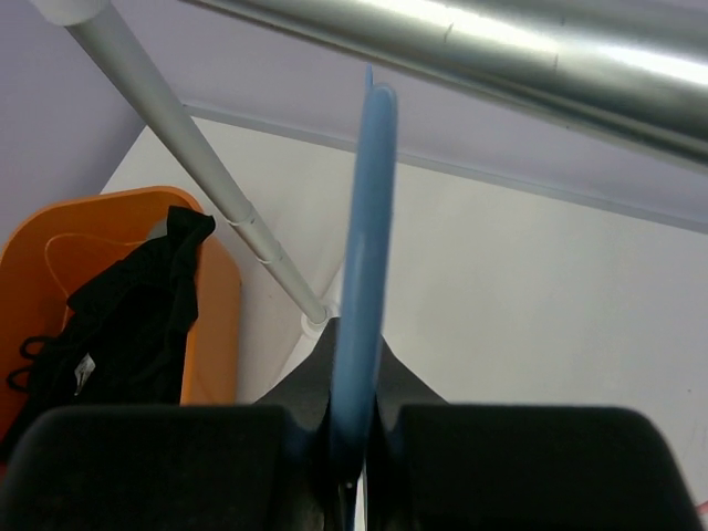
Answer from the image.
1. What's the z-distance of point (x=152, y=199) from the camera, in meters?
around 0.550 meters
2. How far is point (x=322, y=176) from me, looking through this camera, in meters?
around 0.709 meters
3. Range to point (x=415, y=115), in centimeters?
around 61.7 centimeters
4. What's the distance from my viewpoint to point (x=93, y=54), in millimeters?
around 173 millimeters
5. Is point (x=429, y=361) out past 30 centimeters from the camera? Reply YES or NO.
YES
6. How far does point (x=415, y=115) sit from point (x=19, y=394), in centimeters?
around 62.7 centimeters
